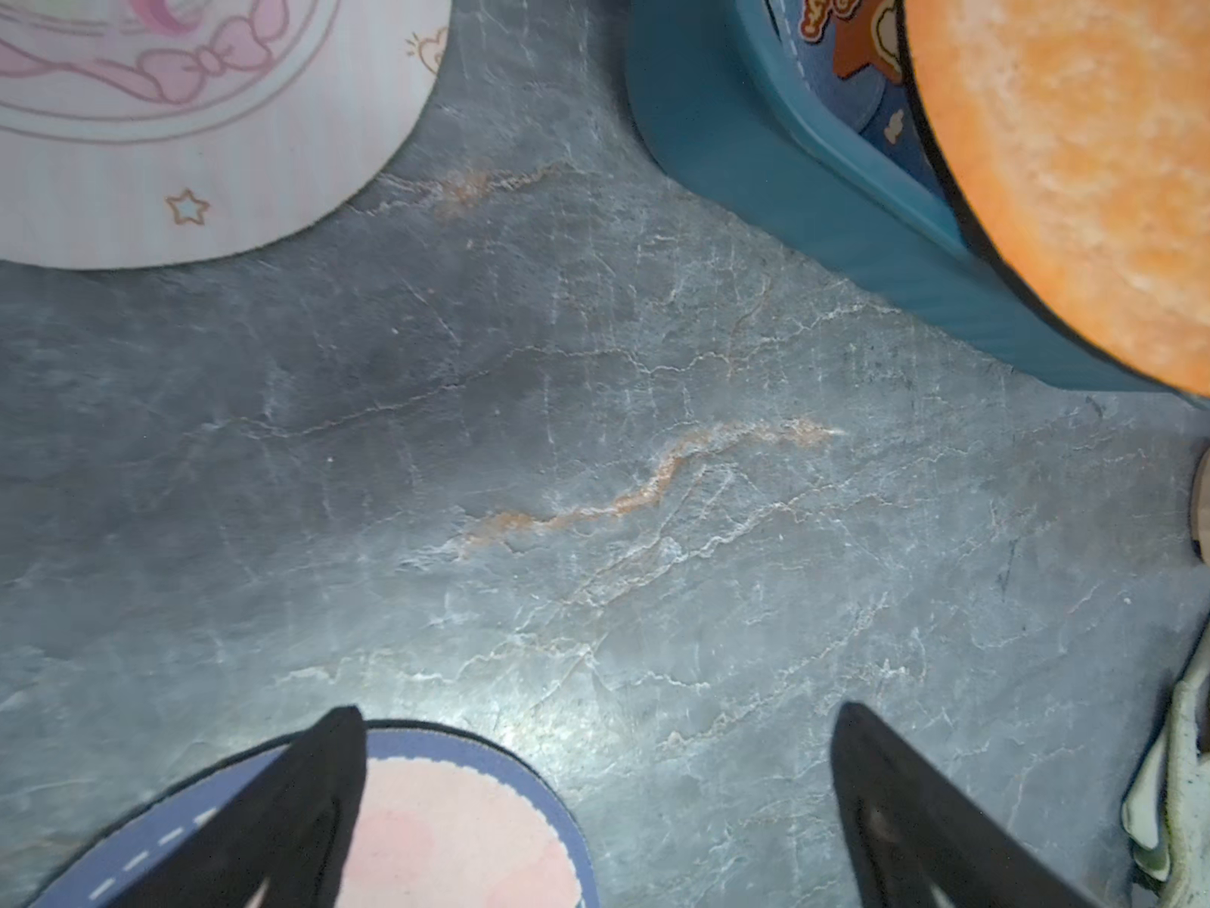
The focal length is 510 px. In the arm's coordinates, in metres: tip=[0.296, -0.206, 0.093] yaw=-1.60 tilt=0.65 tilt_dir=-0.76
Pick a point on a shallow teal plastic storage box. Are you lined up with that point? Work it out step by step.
Shallow teal plastic storage box: pixel (738, 130)
Spot straight below the gripper: (473, 614)
Offset right in the picture ≈ 0.059 m
Offset up in the picture ≈ 0.132 m
Picture right, in the arm's axes = (cos(yaw), sin(yaw)) = (cos(-1.60), sin(-1.60)) = (-0.029, -1.000)
Picture up, in the arm's axes = (-sin(yaw), cos(yaw)) = (1.000, -0.029)
Move = offset right × picture right + offset up × picture up = 0.059 × (-0.029, -1.000) + 0.132 × (1.000, -0.029) = (0.130, -0.063) m
Goal = tip + move = (0.296, -0.206) + (0.130, -0.063) = (0.426, -0.269) m
Length of the move = √(0.130² + (-0.063)²) = 0.144 m
Lined up (within 0.02 m)? 0.144 ≥ 0.02, so no
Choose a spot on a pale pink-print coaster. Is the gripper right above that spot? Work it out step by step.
Pale pink-print coaster: pixel (72, 134)
Spot straight below the gripper: (473, 614)
Offset right in the picture ≈ -0.097 m
Offset up in the picture ≈ 0.120 m
Picture right, in the arm's axes = (cos(yaw), sin(yaw)) = (cos(-1.60), sin(-1.60)) = (-0.029, -1.000)
Picture up, in the arm's axes = (-sin(yaw), cos(yaw)) = (1.000, -0.029)
Move = offset right × picture right + offset up × picture up = -0.097 × (-0.029, -1.000) + 0.120 × (1.000, -0.029) = (0.123, 0.094) m
Goal = tip + move = (0.296, -0.206) + (0.123, 0.094) = (0.419, -0.112) m
Length of the move = √(0.123² + 0.094²) = 0.155 m
Lined up (within 0.02 m)? 0.155 ≥ 0.02, so no
